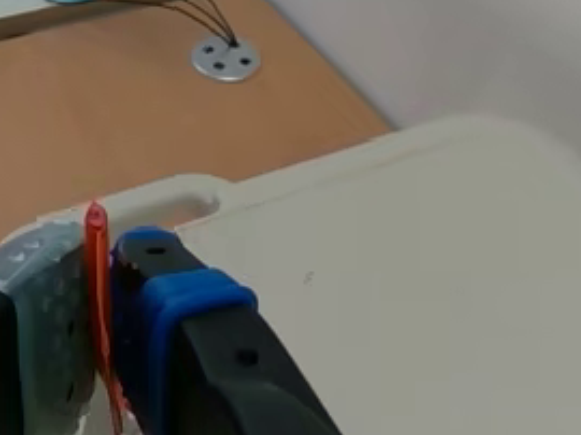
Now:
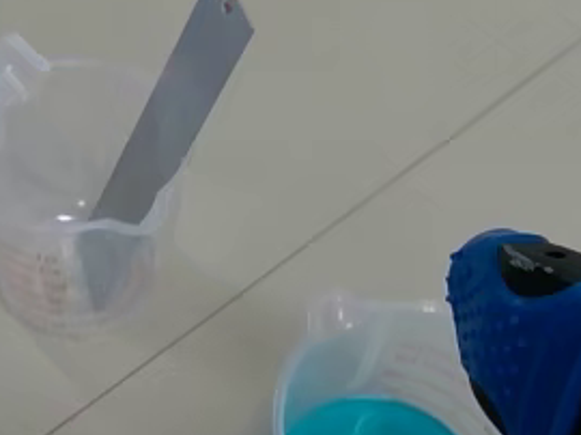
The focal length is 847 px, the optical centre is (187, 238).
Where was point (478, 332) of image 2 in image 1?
on the gripper
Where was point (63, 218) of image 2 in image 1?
out of view
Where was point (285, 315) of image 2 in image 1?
out of view
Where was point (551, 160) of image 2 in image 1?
out of view
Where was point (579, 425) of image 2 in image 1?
on the gripper
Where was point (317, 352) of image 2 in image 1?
out of view
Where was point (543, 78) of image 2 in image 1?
out of view
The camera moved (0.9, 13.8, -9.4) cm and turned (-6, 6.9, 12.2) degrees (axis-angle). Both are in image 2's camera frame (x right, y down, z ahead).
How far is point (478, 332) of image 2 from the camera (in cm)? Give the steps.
Match in image 1: it moves with the camera, so can't triangulate
Depth by eye ≈ 10.7 cm
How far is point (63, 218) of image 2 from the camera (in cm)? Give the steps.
Match in image 1: out of view, so can't triangulate
Depth by eye ≈ 40.4 cm
